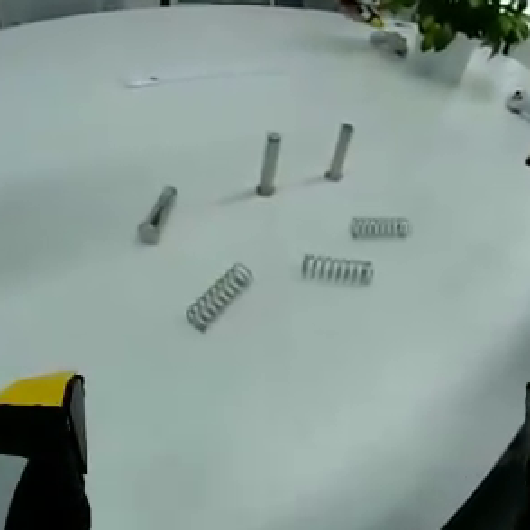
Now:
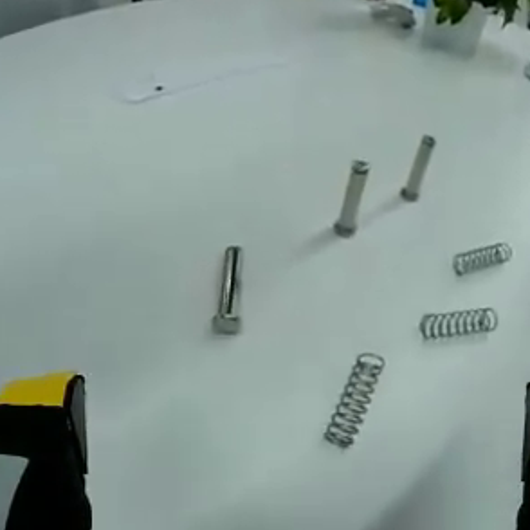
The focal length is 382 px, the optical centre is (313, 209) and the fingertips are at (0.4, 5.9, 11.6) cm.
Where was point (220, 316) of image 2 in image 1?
[146, 225]
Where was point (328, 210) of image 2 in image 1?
[254, 175]
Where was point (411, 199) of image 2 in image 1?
[334, 179]
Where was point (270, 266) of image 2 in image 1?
[196, 207]
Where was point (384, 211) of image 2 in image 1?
[306, 184]
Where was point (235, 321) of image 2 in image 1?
[156, 232]
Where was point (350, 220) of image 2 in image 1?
[269, 183]
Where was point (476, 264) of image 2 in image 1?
[373, 231]
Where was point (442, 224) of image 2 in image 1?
[356, 201]
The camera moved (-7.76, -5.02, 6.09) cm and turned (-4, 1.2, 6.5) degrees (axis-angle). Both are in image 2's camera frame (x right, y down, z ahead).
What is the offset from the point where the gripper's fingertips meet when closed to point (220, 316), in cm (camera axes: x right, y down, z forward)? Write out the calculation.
In image 1: (146, 225)
Lens distortion: large, but it has little effect on this depth
With the camera's turn undone = (146, 225) rotated by (4, -1.2, -6.5) degrees = (138, 218)
Shift in y = 218 − 316 = -98 px
Pixels from centre = 218 − 209 = 9 px
Depth = (focal length × move down − pixels from centre × move ahead) ÷ shift = (382 × (-5.02) − 9 × 6.09) ÷ (-98) = (-1917.64 − 54.81) ÷ (-98) = -1972.45 ÷ (-98) = 20.1 cm
Right of the camera ≈ -5.1 cm
Down from the camera ≈ 5.9 cm
Offset = (right, down, depth) − fingertips = (-5.1, 5.9, 20.1) − (0.4, 5.9, 11.6) = (-5.5, 0.0, 8.5) cm
Between the fingers? no
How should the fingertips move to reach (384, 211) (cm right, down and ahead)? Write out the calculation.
In image 1: (306, 184)
Lens distortion: small
With the camera's turn undone = (306, 184) rotated by (4, -1.2, -6.5) degrees = (294, 158)
Shift in x = 294 − 384 = -90 px
Pixels from centre = 294 − 313 = -19 px
Depth = (focal length × move right − pixels from centre × move ahead) ÷ shift = (382 × (-7.76) − (-19) × 6.09) ÷ (-90) = (-2964.32 − (-115.71)) ÷ (-90) = -2848.61 ÷ (-90) = 31.7 cm
Right of the camera = (x − centre x) × depth ÷ focal length = (384 − 313) × 31.7 ÷ 382 = 5.9 cm
Down from the camera = (y − centre y) × depth ÷ focal length = (211 − 209) × 31.7 ÷ 382 = 0.2 cm
Offset = (right, down, depth) − fingertips = (5.9, 0.2, 31.7) − (0.4, 5.9, 11.6) = (5.5, -5.7, 20.1) cm
Between the fingers? no
